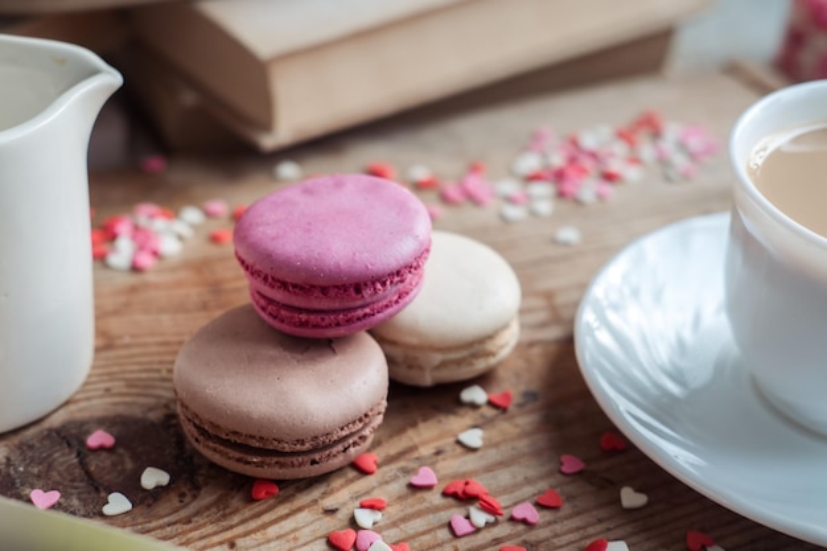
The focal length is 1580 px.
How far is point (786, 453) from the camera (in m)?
0.34
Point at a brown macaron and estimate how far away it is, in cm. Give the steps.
Location: (279, 398)
Edges: (173, 382), (385, 408)
Apparent span = √((385 − 173)² + (408 − 382)²) = 214 px
Physical span ≈ 4.6 cm
Distance = focal length × physical span ÷ apparent span = 1580 × 4.6 ÷ 214 = 34.0 cm
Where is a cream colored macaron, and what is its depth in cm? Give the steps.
Location: (455, 316)
Edges: (407, 383), (497, 253)
Apparent span = √((497 − 407)² + (383 − 253)²) = 158 px
Physical span ≈ 3.7 cm
Distance = focal length × physical span ÷ apparent span = 1580 × 3.7 ÷ 158 = 37.0 cm
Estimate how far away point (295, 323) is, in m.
0.34
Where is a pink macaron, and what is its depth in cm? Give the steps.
Location: (333, 254)
Edges: (245, 272), (430, 233)
Apparent span = √((430 − 245)² + (272 − 233)²) = 189 px
Physical span ≈ 4.1 cm
Distance = focal length × physical span ÷ apparent span = 1580 × 4.1 ÷ 189 = 34.3 cm
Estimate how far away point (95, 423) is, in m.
0.36
